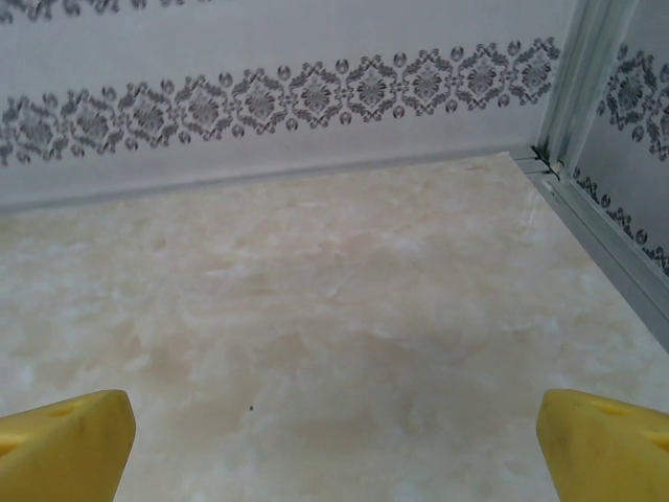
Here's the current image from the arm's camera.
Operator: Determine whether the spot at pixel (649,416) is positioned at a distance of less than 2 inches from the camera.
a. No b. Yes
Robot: a. No
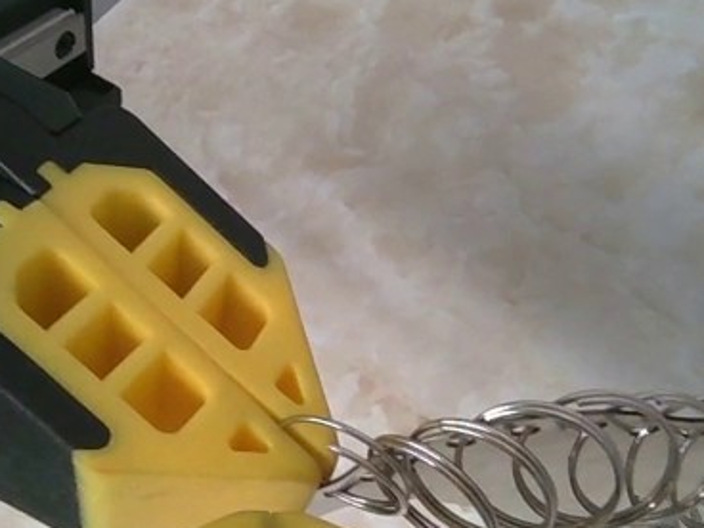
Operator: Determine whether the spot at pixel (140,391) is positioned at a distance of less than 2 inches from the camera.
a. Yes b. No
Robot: b. No
